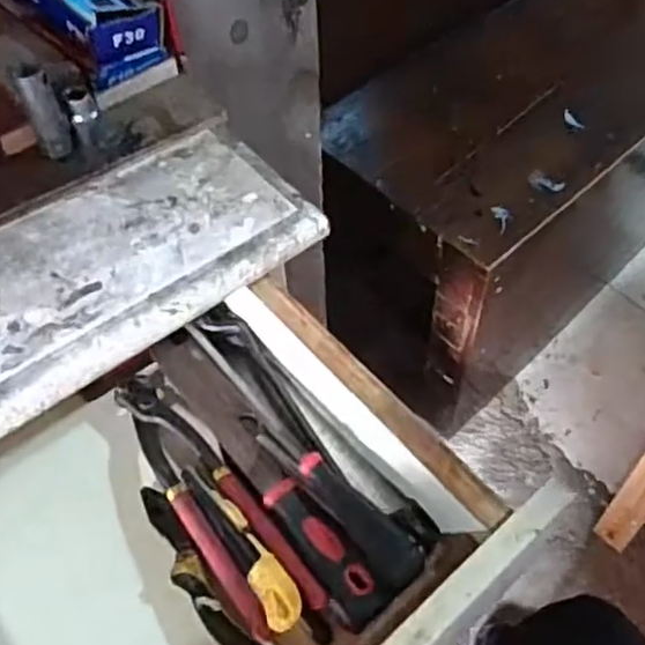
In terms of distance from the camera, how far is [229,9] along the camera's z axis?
0.600 meters

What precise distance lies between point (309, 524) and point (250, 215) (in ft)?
0.698

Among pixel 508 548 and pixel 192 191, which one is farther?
pixel 192 191

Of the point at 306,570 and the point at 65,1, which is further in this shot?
the point at 65,1

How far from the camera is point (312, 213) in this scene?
0.525 metres

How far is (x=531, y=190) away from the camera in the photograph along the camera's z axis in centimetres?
101.7

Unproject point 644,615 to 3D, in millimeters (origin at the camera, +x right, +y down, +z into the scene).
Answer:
(510, 463, 1133)

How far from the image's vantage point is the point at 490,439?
1.342 metres

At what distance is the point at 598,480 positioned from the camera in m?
1.275

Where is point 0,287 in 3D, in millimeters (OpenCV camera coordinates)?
(-200, -23, 489)

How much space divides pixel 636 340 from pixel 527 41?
2.214 ft

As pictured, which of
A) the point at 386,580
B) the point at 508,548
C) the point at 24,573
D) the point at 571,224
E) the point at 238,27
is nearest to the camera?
the point at 508,548

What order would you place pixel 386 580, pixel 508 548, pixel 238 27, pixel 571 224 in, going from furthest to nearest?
pixel 571 224 → pixel 238 27 → pixel 386 580 → pixel 508 548

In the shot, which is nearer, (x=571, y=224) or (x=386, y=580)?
(x=386, y=580)

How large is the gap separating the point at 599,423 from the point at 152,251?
1.141m

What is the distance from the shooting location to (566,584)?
3.766ft

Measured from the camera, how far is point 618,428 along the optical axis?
1.414 meters

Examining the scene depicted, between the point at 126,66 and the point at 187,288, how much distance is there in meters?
0.189

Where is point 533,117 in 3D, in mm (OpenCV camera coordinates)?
(323, -314, 1082)

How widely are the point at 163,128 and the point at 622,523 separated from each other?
3.175 feet

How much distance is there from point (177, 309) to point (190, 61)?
0.233 m

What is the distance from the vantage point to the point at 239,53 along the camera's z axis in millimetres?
630

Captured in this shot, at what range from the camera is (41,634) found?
50.3cm
